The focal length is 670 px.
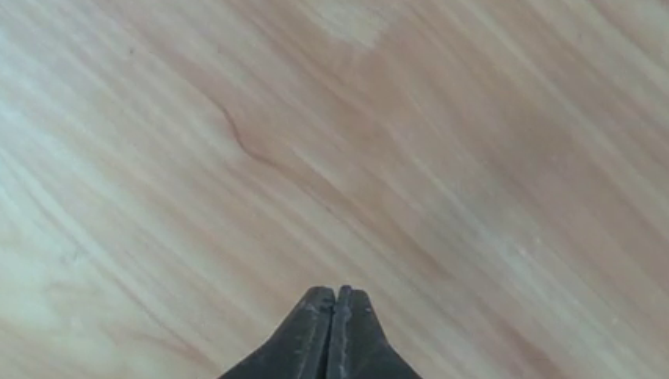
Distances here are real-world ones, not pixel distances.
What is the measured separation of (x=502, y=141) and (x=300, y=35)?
68 mm

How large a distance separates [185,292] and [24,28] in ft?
0.288

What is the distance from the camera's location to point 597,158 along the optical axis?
0.205m

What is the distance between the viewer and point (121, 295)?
0.206m

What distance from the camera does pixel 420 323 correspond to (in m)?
0.212

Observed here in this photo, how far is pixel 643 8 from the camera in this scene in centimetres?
19.7

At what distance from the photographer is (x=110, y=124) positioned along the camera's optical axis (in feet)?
0.647

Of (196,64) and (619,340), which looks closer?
(196,64)

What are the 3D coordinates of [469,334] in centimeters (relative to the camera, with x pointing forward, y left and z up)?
(21.3, -4.4, -4.7)

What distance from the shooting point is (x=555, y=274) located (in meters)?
0.211

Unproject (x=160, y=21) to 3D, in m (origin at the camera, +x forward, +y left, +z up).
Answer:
(0.193, 0.049, 0.047)

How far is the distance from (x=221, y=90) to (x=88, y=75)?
38mm

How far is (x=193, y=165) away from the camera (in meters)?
0.200

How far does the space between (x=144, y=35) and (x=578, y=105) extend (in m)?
0.128

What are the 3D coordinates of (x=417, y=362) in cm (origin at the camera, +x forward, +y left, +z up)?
(21.4, -2.7, -5.6)

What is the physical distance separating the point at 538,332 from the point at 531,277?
0.019m

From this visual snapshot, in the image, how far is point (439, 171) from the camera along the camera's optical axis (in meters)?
0.203

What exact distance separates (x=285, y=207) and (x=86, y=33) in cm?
7.4

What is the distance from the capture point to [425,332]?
21.2 centimetres
